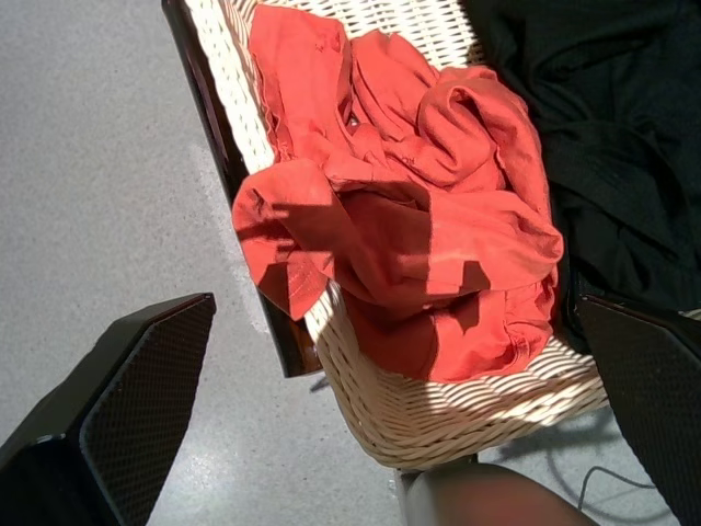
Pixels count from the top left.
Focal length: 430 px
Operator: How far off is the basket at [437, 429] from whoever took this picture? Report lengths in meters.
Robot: 0.227m
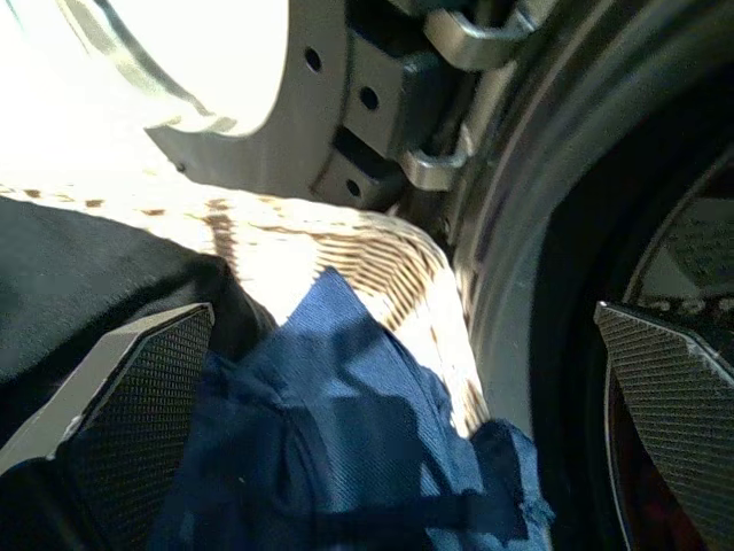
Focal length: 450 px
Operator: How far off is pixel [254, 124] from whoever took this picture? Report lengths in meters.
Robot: 0.209m
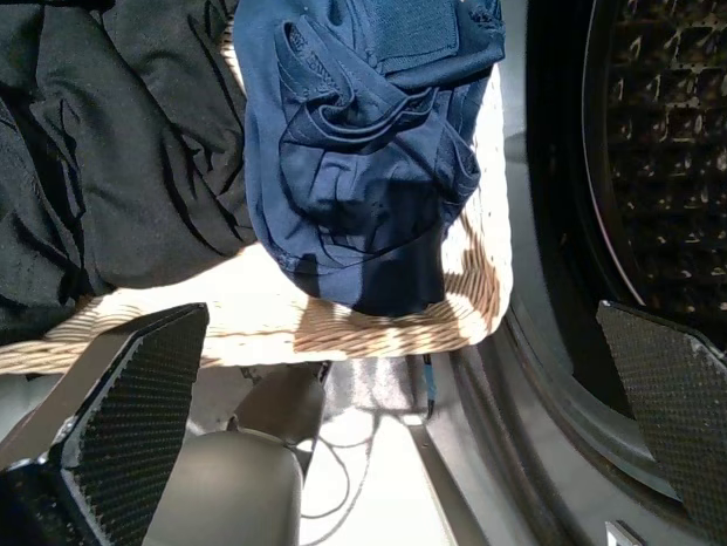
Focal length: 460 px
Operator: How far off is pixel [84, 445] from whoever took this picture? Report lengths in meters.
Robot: 0.061m
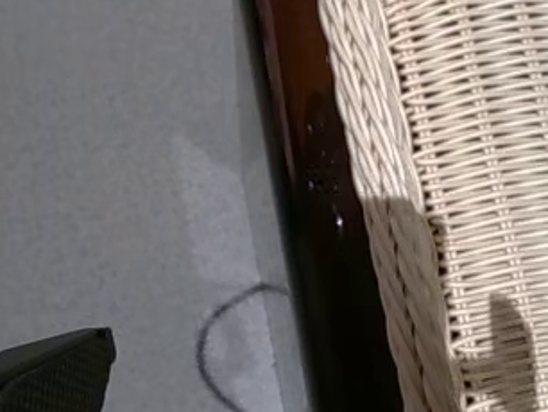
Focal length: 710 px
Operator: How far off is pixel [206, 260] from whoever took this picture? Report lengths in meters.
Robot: 0.652m
